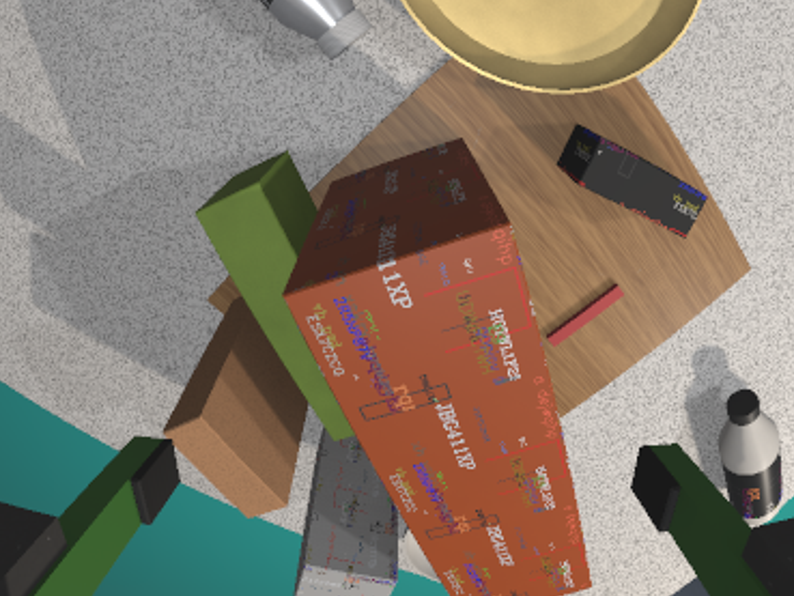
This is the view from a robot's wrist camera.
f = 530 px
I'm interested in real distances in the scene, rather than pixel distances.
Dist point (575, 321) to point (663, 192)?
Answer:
Approximately 0.121 metres.
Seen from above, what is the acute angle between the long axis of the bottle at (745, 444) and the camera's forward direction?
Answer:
Approximately 32 deg.
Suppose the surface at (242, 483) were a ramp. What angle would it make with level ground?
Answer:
Approximately 1 deg.
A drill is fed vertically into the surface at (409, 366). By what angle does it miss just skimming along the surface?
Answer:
Approximately 90 deg.
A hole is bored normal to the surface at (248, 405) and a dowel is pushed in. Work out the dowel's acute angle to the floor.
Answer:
Approximately 0 deg.
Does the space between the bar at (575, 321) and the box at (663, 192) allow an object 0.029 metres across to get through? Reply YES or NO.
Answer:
YES.
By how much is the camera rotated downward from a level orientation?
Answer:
Approximately 62 deg.
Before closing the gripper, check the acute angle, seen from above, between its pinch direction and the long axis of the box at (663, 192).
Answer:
Approximately 21 deg.
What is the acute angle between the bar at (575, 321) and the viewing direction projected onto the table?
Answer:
Approximately 47 deg.
